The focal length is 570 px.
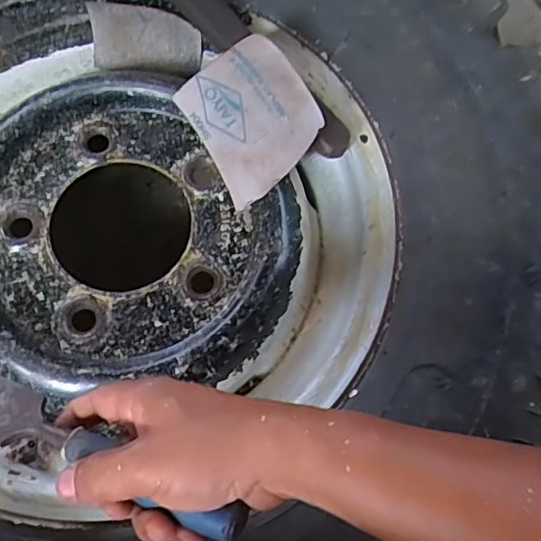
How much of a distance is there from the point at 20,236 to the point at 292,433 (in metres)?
0.312

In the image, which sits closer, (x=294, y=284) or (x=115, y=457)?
(x=115, y=457)

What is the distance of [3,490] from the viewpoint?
388mm

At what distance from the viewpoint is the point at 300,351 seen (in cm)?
46.1

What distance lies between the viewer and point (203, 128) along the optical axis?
492 mm

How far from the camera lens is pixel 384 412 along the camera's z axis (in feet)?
1.284

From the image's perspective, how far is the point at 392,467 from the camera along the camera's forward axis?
246 millimetres

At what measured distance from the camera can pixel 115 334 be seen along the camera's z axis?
44.5 centimetres

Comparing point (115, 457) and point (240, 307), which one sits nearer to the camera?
point (115, 457)

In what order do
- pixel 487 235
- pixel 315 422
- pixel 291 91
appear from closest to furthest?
1. pixel 315 422
2. pixel 487 235
3. pixel 291 91

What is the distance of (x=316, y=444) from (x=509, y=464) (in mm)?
82

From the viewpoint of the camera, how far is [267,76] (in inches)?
18.15

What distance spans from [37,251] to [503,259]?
36.2 centimetres

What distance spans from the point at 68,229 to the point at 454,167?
1.302 ft

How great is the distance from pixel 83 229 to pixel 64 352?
0.213m

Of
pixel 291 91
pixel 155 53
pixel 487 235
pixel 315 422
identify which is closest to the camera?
pixel 315 422

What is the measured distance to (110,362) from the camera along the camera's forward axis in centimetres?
43.4

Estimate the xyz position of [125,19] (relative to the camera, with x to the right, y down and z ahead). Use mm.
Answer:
(-130, -226, 513)

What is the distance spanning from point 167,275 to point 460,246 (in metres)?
0.227

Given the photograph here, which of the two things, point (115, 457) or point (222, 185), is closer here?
point (115, 457)

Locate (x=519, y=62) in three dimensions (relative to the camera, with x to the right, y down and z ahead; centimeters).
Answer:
(21.1, -17.7, 48.2)

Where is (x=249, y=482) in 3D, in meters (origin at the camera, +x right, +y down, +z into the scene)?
(-0.010, 0.102, 0.273)

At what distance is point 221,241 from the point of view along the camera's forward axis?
47.3 cm
